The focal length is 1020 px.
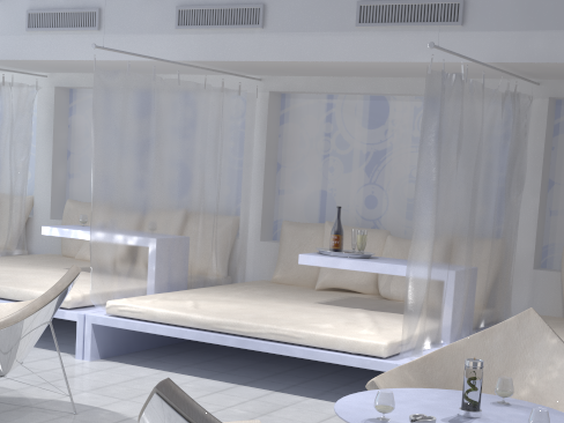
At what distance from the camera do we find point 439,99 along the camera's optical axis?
542cm

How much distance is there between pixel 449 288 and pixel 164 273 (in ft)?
7.13

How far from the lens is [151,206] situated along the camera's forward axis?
23.2 ft

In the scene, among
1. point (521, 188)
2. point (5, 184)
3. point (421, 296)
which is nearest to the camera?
point (421, 296)

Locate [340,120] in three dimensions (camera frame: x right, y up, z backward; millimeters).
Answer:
(454, 701, -8059)

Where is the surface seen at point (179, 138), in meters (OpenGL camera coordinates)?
(-0.72, 0.51, -7.26)

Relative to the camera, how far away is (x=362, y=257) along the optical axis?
658cm

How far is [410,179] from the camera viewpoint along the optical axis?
777 cm

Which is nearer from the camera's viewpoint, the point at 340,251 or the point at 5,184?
the point at 340,251

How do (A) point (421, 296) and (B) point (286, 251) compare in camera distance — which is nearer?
(A) point (421, 296)

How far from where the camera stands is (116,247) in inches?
264

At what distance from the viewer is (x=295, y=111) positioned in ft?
27.1

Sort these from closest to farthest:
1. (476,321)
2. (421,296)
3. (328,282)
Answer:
(421,296) < (476,321) < (328,282)

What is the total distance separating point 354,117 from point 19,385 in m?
3.52

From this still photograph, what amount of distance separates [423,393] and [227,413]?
192 centimetres

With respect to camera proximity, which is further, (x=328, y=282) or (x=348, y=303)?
(x=328, y=282)

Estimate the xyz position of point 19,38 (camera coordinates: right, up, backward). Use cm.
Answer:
(-204, 133, -806)

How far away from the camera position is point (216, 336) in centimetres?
600

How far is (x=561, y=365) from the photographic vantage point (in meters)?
4.28

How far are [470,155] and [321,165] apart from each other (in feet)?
7.61

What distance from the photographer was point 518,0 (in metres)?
6.16

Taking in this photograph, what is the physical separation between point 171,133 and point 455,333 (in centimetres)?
247

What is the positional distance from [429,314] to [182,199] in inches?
93.9
